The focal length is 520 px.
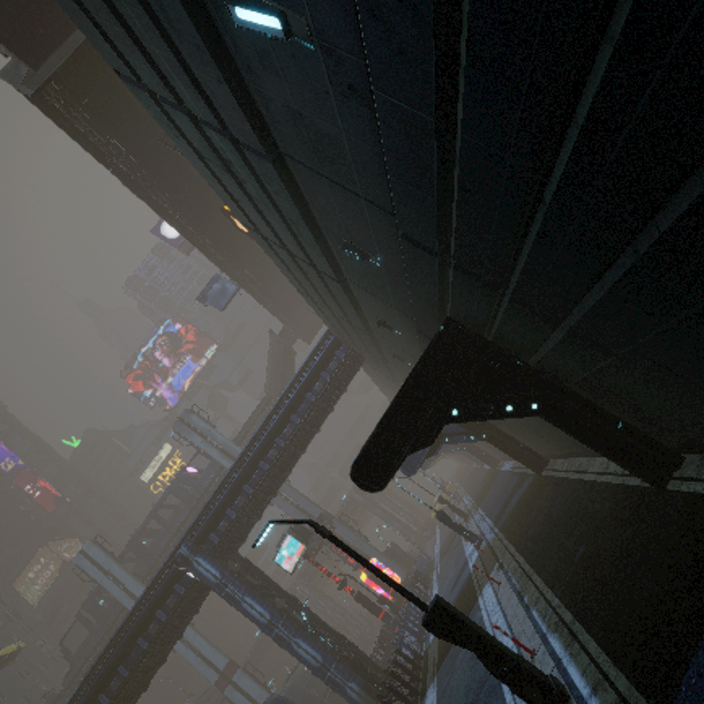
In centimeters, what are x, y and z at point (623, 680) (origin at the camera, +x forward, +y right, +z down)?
(730, 376, 446)

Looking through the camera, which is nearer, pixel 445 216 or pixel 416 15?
pixel 416 15

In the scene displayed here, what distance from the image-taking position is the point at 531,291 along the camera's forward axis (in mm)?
6529

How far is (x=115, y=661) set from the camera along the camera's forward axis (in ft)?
87.3

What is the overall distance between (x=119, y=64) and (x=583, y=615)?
41.4 ft

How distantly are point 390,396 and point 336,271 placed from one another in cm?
3701

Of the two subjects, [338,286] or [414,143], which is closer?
[414,143]

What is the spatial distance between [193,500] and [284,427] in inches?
1141

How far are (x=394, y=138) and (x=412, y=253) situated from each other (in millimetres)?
3071

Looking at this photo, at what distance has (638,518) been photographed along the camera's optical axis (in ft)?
31.4

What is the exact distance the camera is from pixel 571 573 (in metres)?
11.5

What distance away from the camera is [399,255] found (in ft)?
30.6

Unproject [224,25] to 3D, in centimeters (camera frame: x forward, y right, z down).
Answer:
(565, -142, -370)

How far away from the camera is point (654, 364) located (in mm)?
6748

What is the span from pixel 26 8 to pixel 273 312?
32.7 metres

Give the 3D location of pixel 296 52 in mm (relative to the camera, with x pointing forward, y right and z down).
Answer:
(5241, -581, -3167)

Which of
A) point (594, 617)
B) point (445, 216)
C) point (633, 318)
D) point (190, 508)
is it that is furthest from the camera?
point (190, 508)

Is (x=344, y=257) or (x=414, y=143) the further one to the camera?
(x=344, y=257)

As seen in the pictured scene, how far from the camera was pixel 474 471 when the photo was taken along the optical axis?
58216 mm

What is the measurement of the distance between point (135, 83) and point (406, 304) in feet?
23.4

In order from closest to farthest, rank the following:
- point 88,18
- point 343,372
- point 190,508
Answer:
point 88,18
point 343,372
point 190,508

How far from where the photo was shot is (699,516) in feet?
24.5

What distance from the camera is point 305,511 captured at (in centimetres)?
4963
